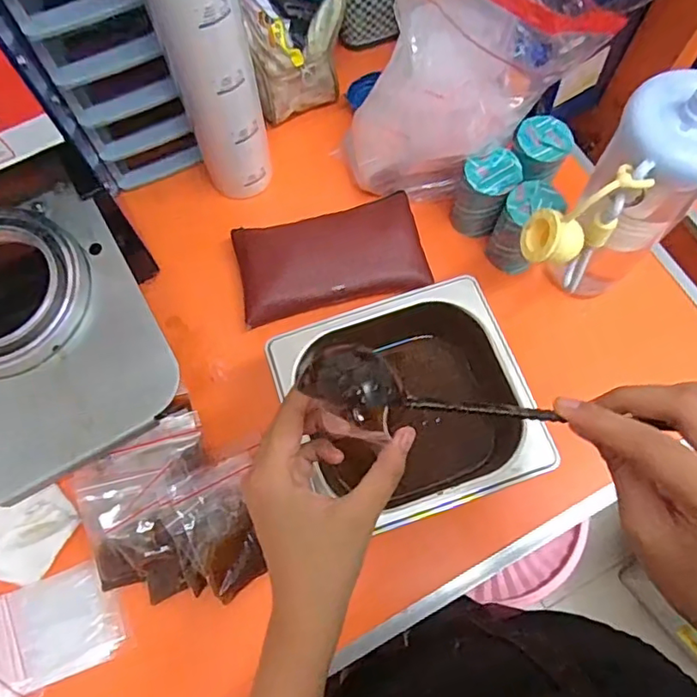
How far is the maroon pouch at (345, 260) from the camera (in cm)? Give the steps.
Opposite edges: (241, 281), (420, 238)
Physical size ≈ 18.0 cm
Apparent size = √((420 - 241)² + (281 - 238)²) = 184 px
Focal length ≈ 570 px
Depth = focal length × physical size / apparent size = 570 × 18.0 / 184 = 55.8 cm
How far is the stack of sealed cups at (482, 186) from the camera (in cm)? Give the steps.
Opposite edges: (508, 149), (458, 232)
Physical size ≈ 9.1 cm
Apparent size = √((508 - 458)² + (232 - 149)²) = 97 px
Depth = focal length × physical size / apparent size = 570 × 9.1 / 97 = 53.5 cm
